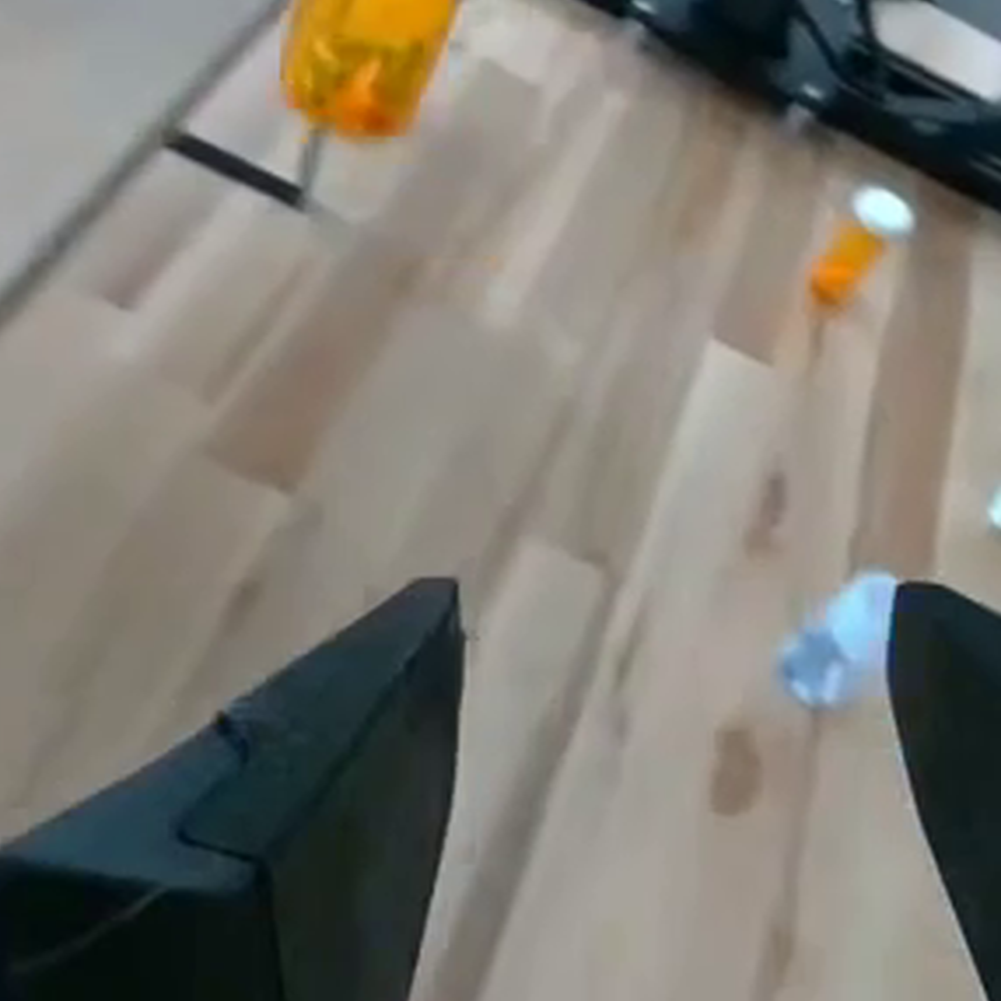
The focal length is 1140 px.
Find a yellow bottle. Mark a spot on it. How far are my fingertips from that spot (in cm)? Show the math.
Where the fingertips would meet: pixel (700, 639), depth: about 11.0 cm
Yellow bottle: pixel (880, 222), depth: about 54.7 cm
Forward = object depth - fingertip depth = 54.7 - 11.0 = 43.7 cm
Right of the fingertips: about 12.7 cm
Down from the fingertips: about -12.5 cm
Total distance = sqrt(forward^2 + right^2 + down^2) = sqrt(43.7^2 + 12.7^2 + (-12.5)^2) = 47.2 cm
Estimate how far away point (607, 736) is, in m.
0.42
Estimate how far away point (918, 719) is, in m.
0.10
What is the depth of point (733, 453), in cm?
51.4
